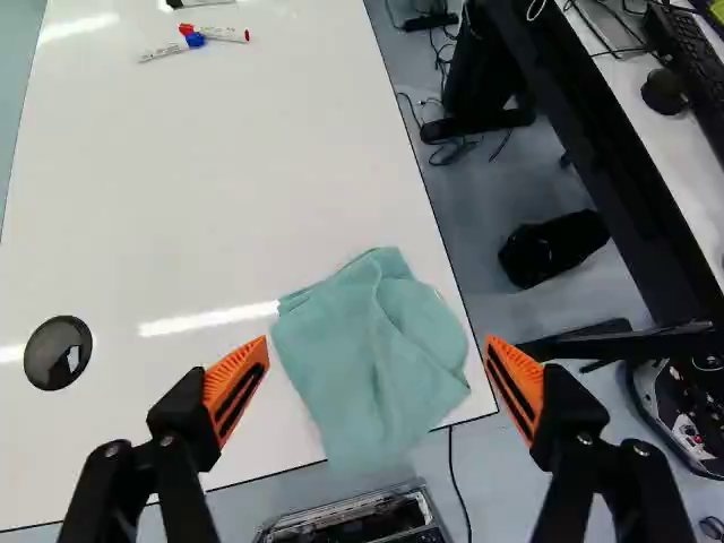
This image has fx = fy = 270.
How far are the towel at (x=380, y=350) and the surface at (x=341, y=226) from each other? I'd say 178 mm.
Depth reading at the towel at (x=380, y=350)? The depth is 292 mm.
For the surface at (x=199, y=17) and the surface at (x=463, y=348), whose distance to the camera is larger? The surface at (x=199, y=17) is more distant.
